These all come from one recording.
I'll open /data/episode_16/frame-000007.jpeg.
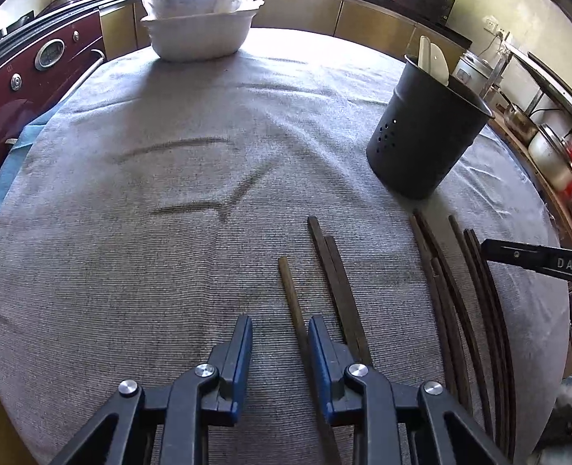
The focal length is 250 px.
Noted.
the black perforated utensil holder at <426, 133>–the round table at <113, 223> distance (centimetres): 22.5
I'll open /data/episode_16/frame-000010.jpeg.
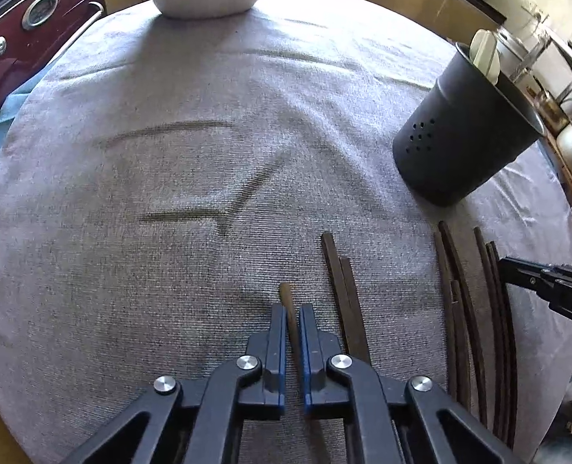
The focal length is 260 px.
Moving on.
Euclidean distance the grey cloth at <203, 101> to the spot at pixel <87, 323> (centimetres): 17.2
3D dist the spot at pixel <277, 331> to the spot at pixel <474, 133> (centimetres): 14.9
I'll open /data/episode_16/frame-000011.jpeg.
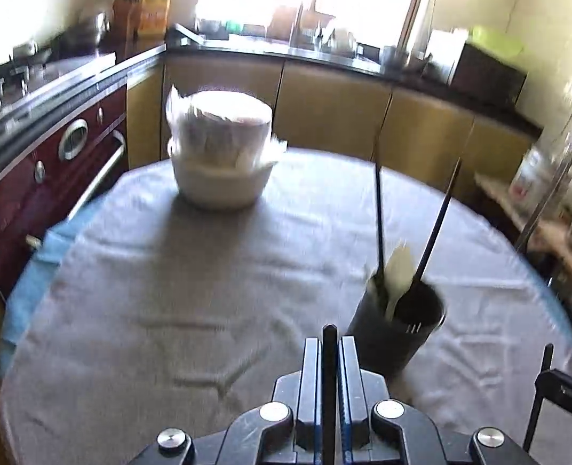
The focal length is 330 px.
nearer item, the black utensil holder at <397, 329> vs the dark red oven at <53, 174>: black utensil holder
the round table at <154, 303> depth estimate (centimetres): 35.4
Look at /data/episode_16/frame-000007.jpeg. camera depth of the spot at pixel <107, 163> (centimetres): 17.2
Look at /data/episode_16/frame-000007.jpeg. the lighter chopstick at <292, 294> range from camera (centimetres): 13.8
